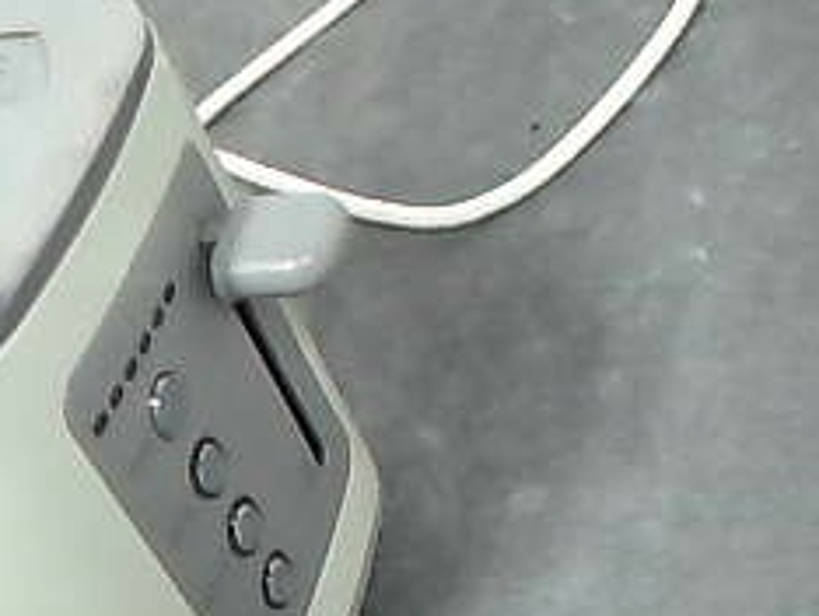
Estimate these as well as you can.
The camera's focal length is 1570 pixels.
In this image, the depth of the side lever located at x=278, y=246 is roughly 0.340 m.
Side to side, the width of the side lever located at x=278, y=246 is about 0.029 m.
